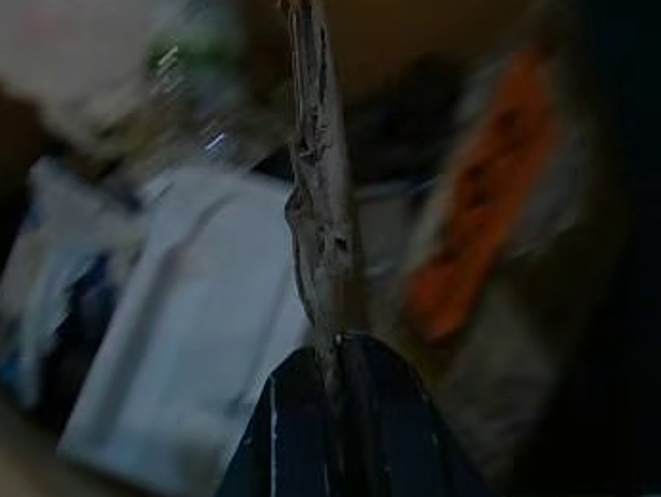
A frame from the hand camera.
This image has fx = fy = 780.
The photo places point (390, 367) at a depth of 0.094 m.
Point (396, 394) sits 0.088 m from the camera.
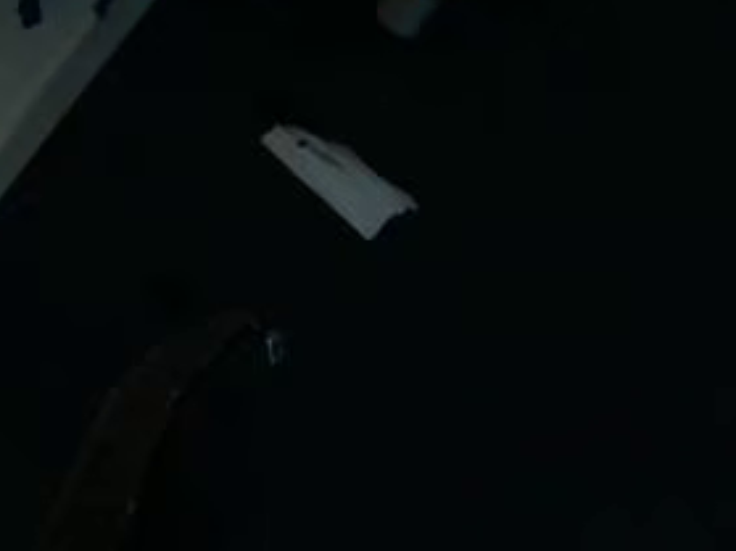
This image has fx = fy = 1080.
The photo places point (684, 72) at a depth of 0.447 m.
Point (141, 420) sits 0.085 m from the camera.
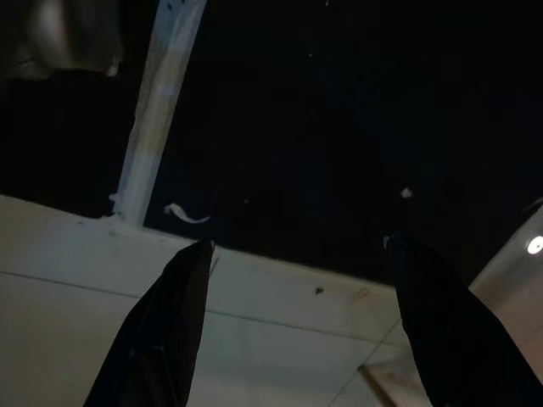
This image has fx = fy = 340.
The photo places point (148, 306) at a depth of 0.074 m.
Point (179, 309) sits 0.076 m from the camera.
